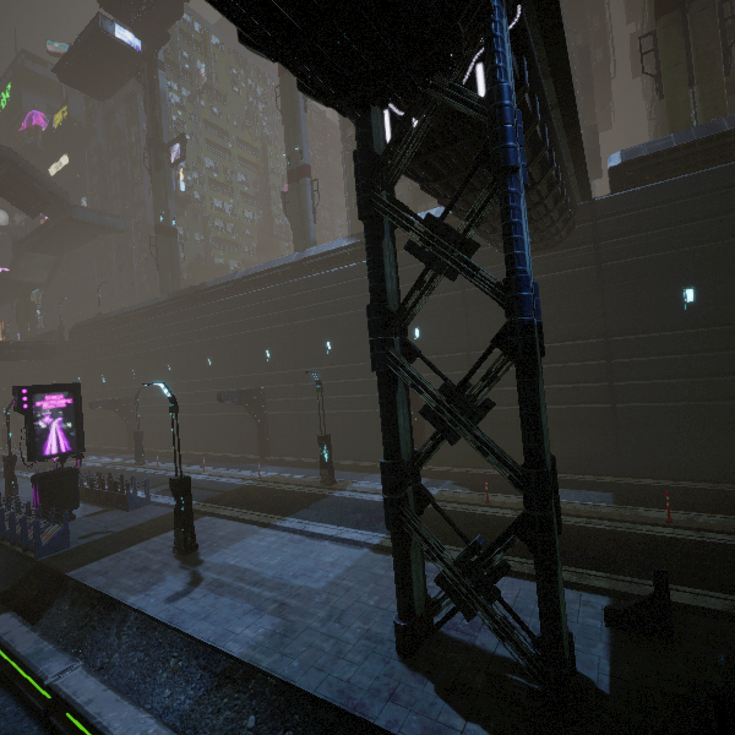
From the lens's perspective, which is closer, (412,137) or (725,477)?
(412,137)

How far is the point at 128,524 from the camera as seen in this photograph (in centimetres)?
1617

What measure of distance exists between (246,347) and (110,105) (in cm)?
5898

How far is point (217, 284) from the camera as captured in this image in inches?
1219

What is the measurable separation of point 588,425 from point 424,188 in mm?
12750

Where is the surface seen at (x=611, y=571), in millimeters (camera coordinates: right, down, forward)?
(6009, 5009, 9743)

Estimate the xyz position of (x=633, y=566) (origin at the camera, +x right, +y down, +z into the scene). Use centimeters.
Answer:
(664, 496, 988)

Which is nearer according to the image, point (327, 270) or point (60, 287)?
point (327, 270)

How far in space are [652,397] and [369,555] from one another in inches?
512

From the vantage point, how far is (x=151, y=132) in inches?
1564

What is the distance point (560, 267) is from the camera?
17520 millimetres

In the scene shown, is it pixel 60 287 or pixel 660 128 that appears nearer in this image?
pixel 660 128

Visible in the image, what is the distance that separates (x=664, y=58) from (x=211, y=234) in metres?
54.8

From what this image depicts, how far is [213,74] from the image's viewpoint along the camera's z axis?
2372 inches

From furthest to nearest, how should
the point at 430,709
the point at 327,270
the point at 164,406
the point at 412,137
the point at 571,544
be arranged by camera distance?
the point at 164,406 → the point at 327,270 → the point at 571,544 → the point at 412,137 → the point at 430,709

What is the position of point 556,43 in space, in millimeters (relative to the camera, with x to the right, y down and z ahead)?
(4073, -6979, 8338)

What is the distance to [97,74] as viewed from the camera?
43.2 meters

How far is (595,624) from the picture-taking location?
7.94 metres

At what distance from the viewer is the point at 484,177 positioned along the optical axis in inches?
399

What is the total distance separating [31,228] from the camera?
7734 centimetres

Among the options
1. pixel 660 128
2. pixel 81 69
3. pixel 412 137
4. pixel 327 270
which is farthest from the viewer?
pixel 81 69

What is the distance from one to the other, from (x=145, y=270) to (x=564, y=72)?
5717 cm

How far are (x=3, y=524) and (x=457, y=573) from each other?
60.0ft
